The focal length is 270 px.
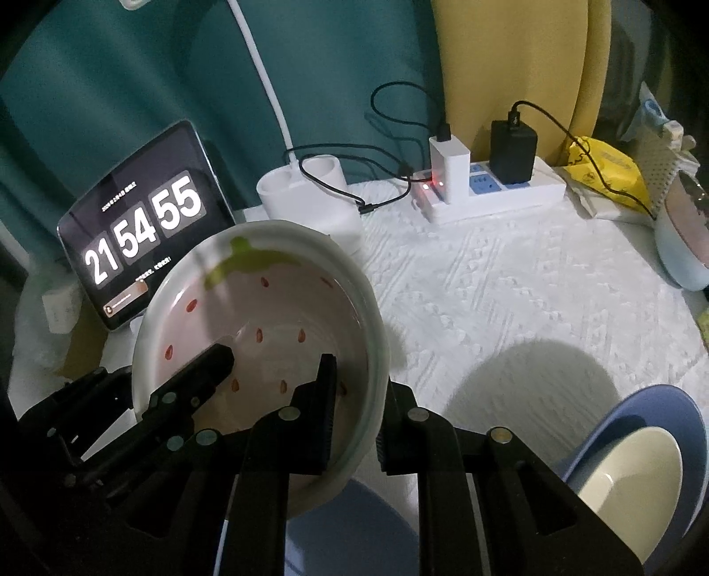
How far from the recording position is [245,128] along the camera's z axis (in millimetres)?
253

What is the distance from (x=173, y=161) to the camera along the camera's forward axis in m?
0.23

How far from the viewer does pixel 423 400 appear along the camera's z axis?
18.4 cm

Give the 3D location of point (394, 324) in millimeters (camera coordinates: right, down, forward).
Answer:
(36, 29, 224)

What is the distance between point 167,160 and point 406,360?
320 mm

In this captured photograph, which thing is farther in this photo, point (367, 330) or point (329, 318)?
point (329, 318)

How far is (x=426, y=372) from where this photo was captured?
19.6cm

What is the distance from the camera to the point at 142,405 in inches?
3.57

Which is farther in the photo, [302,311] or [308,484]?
[302,311]

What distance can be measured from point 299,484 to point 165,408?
6.2cm

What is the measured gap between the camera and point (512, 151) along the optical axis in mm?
218

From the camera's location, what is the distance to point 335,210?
0.28m

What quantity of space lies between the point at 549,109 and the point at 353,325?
34.3cm

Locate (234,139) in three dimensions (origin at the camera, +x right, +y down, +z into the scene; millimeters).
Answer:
(-141, -180, 271)

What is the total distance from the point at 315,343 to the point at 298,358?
1.3 cm

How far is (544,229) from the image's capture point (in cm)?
23.9

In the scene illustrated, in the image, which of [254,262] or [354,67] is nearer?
[254,262]
